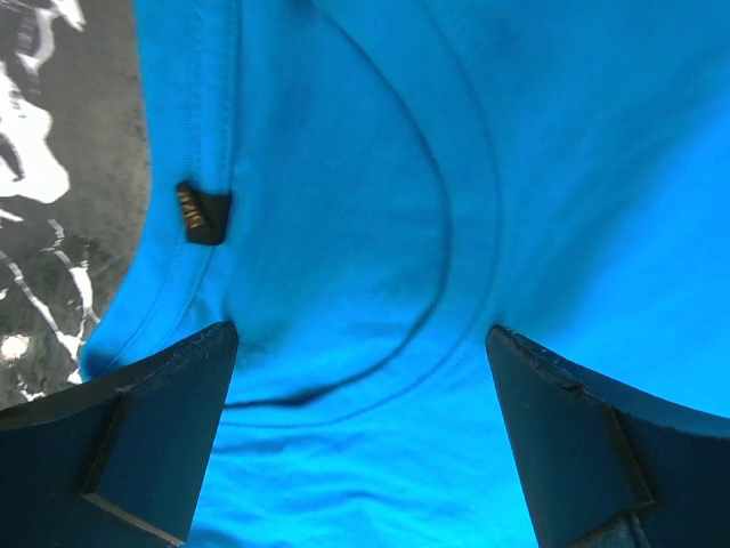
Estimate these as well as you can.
the blue cloth at (445, 170) left-right offset from the jaws: Right: 2.4 cm
TCP approach offset of the blue cloth at (445, 170): 2.0 cm
